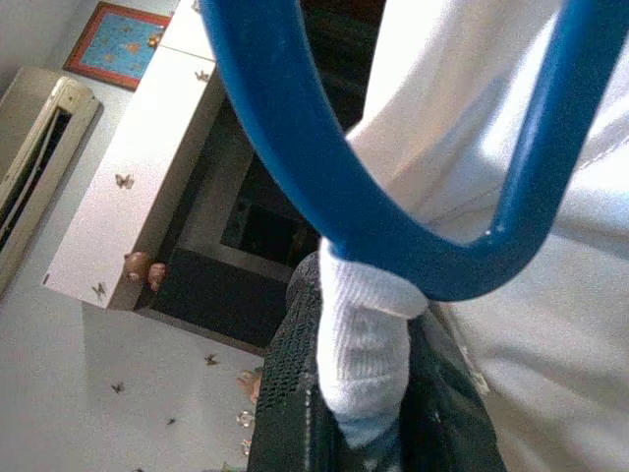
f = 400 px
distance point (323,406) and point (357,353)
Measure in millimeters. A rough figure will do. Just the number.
10
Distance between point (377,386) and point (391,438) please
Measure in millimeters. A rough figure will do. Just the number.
9
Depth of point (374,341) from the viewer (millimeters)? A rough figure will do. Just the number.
58
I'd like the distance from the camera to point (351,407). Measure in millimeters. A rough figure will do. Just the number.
58
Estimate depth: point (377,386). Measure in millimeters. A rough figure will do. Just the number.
58
